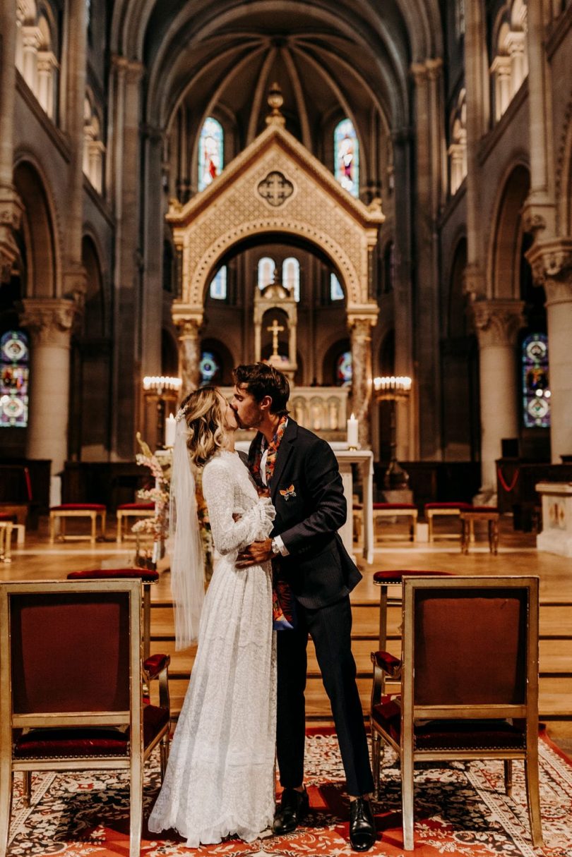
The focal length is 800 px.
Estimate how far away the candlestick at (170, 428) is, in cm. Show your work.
Opposite edges: (170, 413), (169, 447)
Real span ≈ 30.1 cm
Span in the image = √((170 - 169)² + (447 - 413)²) = 34 px
Distance from the camera = focal length · real span / span in the image = 800 · 30.1 / 34 = 708.2 cm
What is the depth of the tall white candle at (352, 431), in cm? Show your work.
Opposite edges: (352, 413), (353, 449)
Real span ≈ 34.3 cm
Span in the image = √((353 - 352)² + (449 - 413)²) = 36 px
Distance from the camera = focal length · real span / span in the image = 800 · 34.3 / 36 = 762.2 cm
